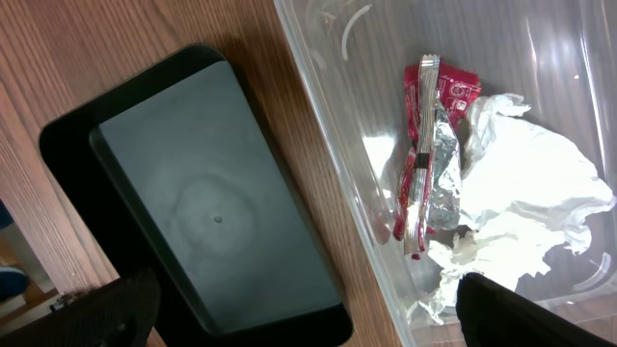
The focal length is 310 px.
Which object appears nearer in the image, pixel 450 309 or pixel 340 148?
pixel 340 148

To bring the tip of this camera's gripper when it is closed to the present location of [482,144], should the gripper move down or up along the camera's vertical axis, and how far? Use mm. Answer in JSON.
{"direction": "up", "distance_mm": 53}

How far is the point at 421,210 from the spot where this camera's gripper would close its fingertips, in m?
0.130

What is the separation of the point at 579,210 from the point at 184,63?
309 millimetres

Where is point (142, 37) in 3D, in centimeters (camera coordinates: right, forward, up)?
(-13.9, 25.8, 11.4)

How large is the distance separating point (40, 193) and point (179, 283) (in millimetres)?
172

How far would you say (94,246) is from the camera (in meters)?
0.332

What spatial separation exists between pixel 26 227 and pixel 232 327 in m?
0.249

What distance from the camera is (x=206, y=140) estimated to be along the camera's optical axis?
27.7cm

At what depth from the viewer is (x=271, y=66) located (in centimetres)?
25.1

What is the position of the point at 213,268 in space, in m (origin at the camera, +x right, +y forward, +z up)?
(-0.097, 0.317, -0.096)

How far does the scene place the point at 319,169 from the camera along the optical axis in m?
0.271

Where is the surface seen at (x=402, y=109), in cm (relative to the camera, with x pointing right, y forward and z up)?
(7.3, 24.5, 5.1)

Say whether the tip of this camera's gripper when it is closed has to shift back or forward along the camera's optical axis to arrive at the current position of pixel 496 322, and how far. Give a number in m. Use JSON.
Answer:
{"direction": "back", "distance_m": 0.018}

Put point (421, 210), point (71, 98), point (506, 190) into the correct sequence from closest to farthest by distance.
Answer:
1. point (421, 210)
2. point (506, 190)
3. point (71, 98)

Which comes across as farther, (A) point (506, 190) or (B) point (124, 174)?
(B) point (124, 174)

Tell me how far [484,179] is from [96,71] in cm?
32.9

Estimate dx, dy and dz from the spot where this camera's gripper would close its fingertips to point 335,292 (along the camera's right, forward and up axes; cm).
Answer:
(2.7, 20.8, -8.1)

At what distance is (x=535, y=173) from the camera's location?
21.6 centimetres

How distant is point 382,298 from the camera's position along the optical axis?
301mm

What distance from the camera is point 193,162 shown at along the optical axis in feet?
0.936

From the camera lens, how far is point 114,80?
10.75 inches

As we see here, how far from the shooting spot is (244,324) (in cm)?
33.3

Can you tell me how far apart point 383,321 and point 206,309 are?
18.5 cm

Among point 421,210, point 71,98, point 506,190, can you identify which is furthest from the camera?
point 71,98

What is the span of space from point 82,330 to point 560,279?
1.105ft

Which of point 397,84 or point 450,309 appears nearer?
point 397,84
